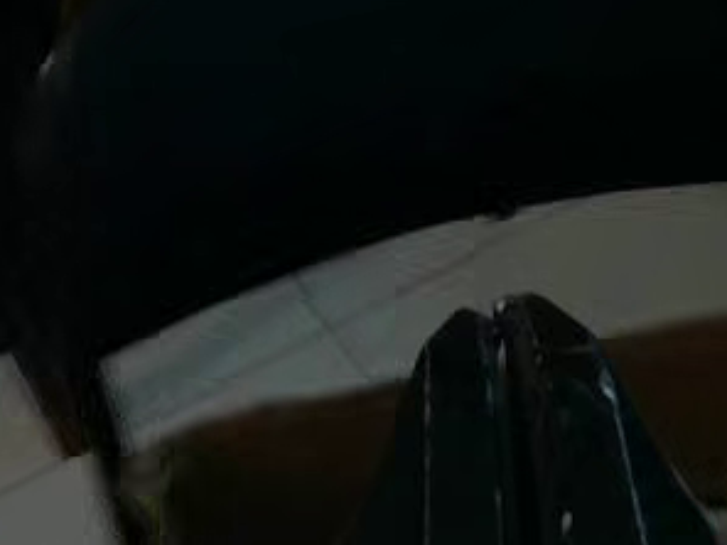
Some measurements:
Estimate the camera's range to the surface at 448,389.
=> 9.0cm.
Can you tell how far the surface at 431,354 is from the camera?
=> 9.7cm.
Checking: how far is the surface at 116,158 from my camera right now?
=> 46.0cm.
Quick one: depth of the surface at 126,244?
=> 47.5cm.
